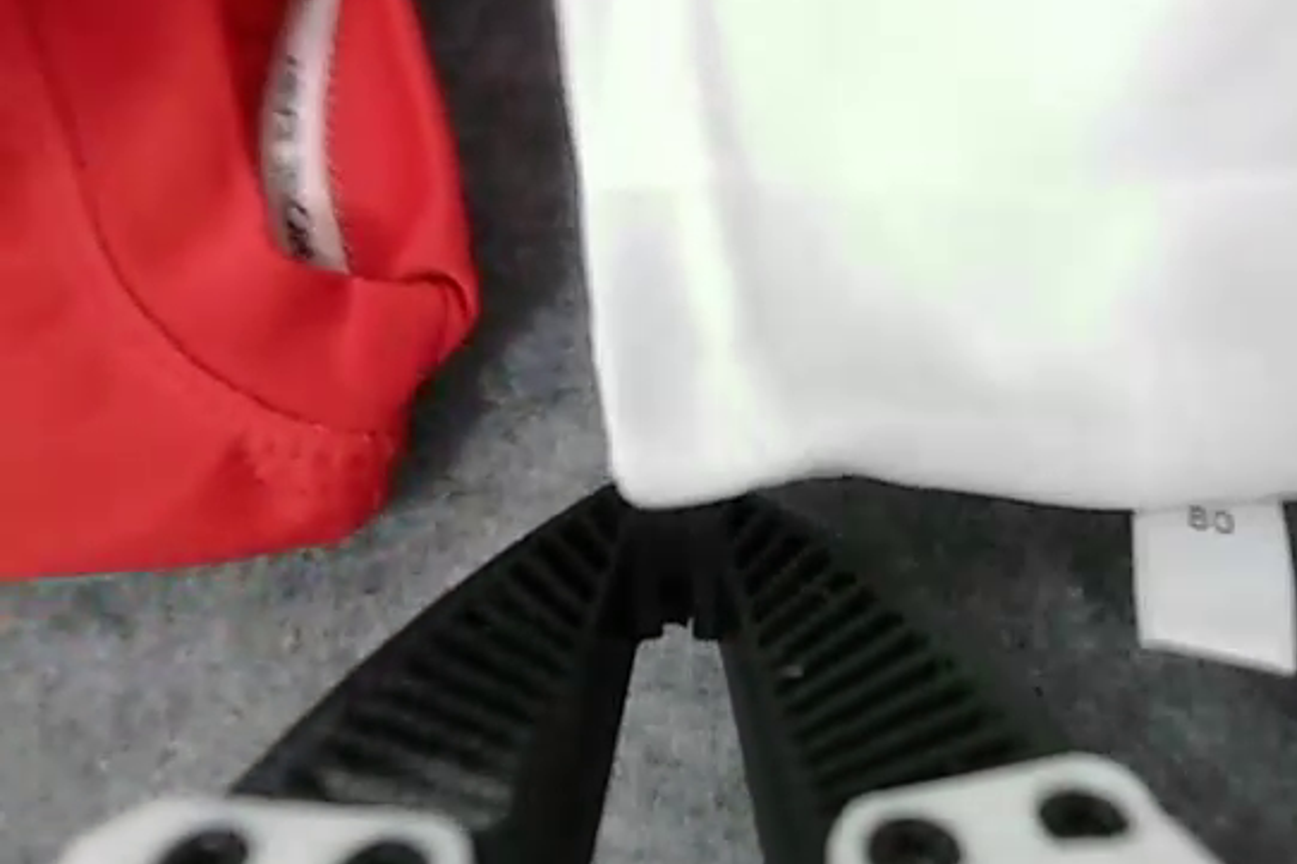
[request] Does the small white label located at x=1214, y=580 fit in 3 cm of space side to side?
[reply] Yes.
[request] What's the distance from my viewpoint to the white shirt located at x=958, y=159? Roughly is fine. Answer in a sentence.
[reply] The white shirt located at x=958, y=159 is at a depth of 13 cm.
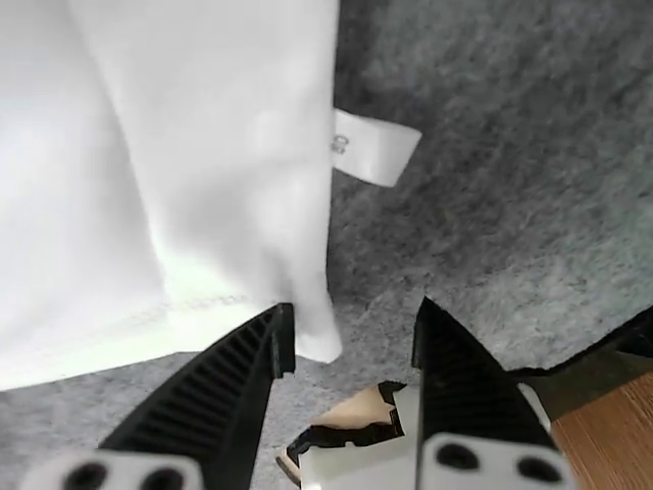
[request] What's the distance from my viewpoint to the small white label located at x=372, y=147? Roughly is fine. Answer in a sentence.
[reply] The small white label located at x=372, y=147 is at a depth of 11 cm.
